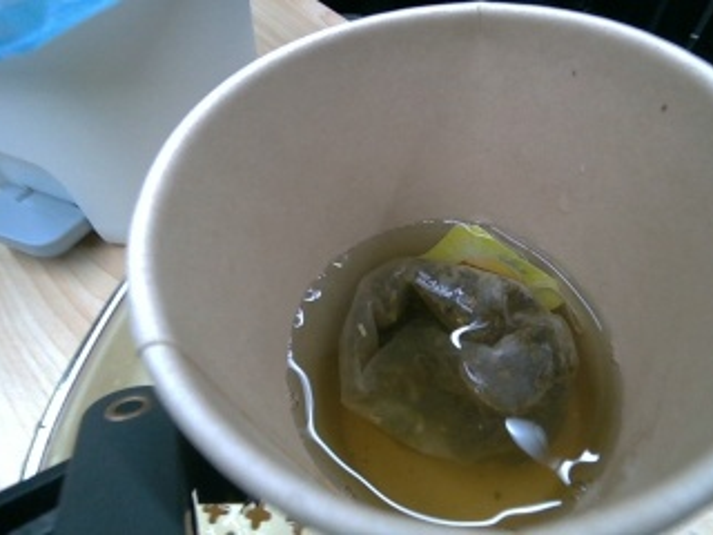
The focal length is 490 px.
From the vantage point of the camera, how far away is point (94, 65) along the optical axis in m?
0.246

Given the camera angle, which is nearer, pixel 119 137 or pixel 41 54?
pixel 41 54

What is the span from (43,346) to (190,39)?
0.198 metres

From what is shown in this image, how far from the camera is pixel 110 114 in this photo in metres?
0.269

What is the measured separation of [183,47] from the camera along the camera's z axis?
0.281 metres

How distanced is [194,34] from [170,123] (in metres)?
0.053

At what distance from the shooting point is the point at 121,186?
304mm

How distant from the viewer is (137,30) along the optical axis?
24.9cm

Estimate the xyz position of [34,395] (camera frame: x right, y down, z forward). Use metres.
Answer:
(-0.175, 0.070, 0.280)

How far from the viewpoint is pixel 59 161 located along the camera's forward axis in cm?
28.5

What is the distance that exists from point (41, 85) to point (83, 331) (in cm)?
14.0

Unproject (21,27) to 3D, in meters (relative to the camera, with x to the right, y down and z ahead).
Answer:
(-0.133, -0.095, 0.204)

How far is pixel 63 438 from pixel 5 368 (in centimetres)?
6.1

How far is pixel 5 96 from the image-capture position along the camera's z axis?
0.819 feet

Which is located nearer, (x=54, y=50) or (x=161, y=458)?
(x=161, y=458)

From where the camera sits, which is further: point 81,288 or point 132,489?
point 81,288

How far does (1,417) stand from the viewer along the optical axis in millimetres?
273

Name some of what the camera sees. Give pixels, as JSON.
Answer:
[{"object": "wet tea bag", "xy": [457, 355]}, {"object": "paper cup", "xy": [484, 277]}]
